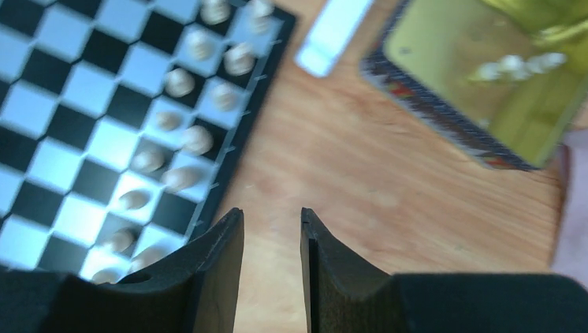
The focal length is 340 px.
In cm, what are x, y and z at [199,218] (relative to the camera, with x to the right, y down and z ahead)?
(-7.5, 4.2, 26.7)

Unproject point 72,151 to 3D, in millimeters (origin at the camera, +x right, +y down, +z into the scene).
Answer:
(-168, -12, 251)

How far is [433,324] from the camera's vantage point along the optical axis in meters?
0.030

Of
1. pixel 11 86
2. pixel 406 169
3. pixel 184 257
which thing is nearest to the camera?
pixel 184 257

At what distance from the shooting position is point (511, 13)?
1.075 feet

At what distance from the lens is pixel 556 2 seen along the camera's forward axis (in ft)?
1.067

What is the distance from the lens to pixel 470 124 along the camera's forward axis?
0.268 m

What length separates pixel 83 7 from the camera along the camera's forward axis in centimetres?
25.2

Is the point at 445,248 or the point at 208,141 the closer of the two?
the point at 208,141

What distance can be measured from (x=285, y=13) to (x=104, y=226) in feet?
0.728

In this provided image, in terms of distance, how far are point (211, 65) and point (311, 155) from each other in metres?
0.112

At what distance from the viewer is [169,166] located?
263mm

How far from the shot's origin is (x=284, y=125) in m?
0.295

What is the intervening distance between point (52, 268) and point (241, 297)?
5.85 inches

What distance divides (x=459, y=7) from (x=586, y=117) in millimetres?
173

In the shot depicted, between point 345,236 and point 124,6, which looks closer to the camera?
point 124,6

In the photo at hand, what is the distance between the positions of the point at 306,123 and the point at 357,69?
6.8cm

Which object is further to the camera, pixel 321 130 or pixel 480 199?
pixel 480 199

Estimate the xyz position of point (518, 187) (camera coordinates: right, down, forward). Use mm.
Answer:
(219, 20, 333)

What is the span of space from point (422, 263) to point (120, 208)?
0.878 ft

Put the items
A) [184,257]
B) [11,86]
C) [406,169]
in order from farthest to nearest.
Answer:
[406,169]
[11,86]
[184,257]

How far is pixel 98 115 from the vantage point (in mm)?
254

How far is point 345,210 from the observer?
0.998 feet
